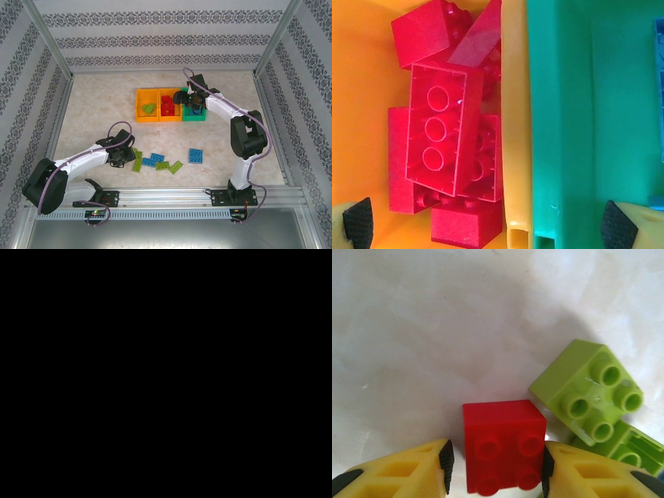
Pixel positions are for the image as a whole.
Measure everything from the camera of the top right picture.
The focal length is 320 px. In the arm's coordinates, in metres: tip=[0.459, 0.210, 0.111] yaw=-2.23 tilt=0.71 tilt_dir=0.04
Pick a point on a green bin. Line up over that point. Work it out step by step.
Green bin: at (563, 103)
Going straight down, the gripper lands at: (511, 202)
Offset right in the image ≈ 0.017 m
Offset up in the image ≈ 0.035 m
Image right, in the arm's axes = (cos(yaw), sin(yaw)) = (cos(-2.23), sin(-2.23)) = (-0.612, -0.790)
Image up, in the arm's axes = (-sin(yaw), cos(yaw)) = (0.790, -0.612)
Move = offset right × image right + offset up × image up = 0.017 × (-0.612, -0.790) + 0.035 × (0.790, -0.612) = (0.017, -0.035) m
Goal = tip + move = (0.459, 0.210) + (0.017, -0.035) = (0.476, 0.175) m
Distance to move = √(0.017² + (-0.035)²) = 0.039 m
Already lined up (within 0.02 m)? 0.039 ≥ 0.02, so no
